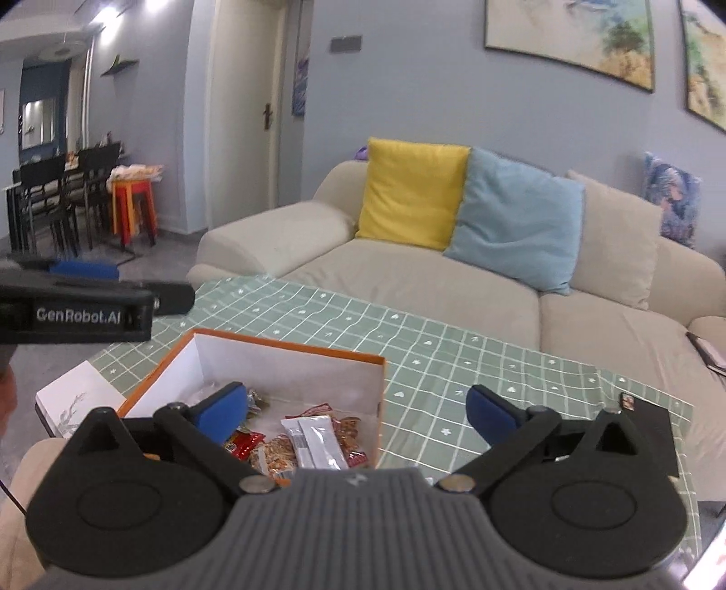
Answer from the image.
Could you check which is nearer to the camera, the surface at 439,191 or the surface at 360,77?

the surface at 439,191

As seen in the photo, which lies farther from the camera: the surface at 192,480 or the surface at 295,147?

the surface at 295,147

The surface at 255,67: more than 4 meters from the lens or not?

no

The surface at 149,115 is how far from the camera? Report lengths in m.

2.0 meters

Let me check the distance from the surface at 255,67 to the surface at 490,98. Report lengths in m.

2.1 meters

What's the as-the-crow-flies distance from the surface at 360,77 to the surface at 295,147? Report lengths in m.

1.5 meters

